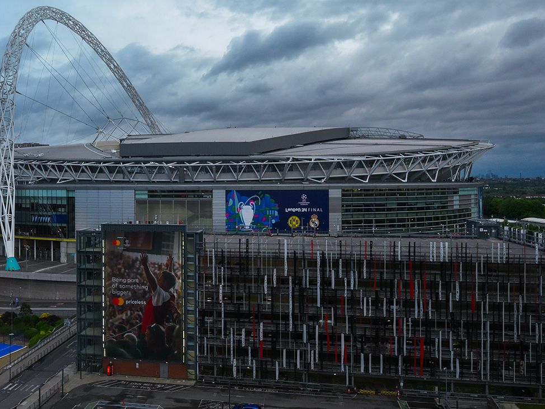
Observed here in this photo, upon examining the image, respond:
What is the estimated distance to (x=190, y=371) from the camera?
140ft

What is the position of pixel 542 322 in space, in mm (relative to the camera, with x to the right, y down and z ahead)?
(20176, 8851, 40037)

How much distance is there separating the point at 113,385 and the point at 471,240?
3457cm

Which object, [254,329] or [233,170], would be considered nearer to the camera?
[254,329]

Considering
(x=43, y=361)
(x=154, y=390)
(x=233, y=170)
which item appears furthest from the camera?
(x=233, y=170)

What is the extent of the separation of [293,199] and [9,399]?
44.0 metres

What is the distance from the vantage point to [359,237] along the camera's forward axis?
5164 cm

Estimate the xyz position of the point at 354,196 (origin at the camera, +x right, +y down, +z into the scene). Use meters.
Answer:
(11.53, -1.06, 74.10)

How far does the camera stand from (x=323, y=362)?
41.8 meters

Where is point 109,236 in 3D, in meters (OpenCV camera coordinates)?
(-13.99, 2.75, 43.64)

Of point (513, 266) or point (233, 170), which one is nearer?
point (513, 266)

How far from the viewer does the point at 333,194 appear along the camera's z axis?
2896 inches

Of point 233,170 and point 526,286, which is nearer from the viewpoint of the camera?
point 526,286

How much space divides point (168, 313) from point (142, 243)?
6206 mm

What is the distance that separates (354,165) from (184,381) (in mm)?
43298

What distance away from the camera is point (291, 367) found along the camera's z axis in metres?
42.0

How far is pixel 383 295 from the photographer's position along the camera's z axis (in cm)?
4148

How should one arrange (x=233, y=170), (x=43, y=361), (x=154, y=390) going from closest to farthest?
(x=154, y=390) < (x=43, y=361) < (x=233, y=170)

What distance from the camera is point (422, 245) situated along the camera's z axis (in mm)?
45983

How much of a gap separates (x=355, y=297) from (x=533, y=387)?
47.4ft

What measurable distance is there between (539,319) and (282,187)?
39.5 m

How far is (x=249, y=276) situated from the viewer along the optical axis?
43.4 metres

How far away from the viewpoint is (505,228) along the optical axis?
167ft
